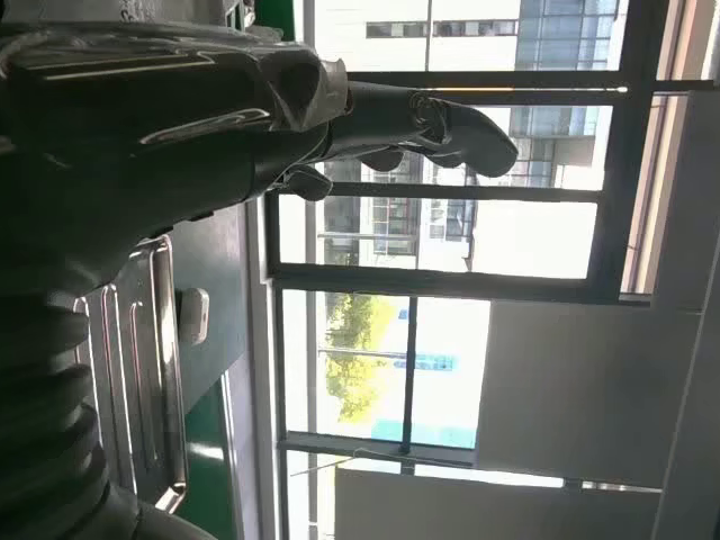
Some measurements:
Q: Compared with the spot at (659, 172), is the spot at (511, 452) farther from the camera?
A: Yes.
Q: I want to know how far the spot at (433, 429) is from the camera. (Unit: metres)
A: 3.3 meters.
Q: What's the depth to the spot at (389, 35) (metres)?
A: 2.7 meters.
